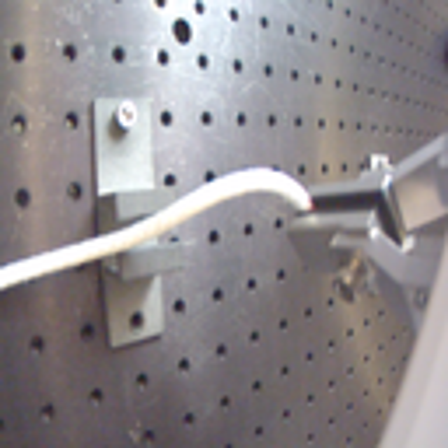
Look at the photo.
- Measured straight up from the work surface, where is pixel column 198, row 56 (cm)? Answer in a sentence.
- Its height is 0.0 centimeters.
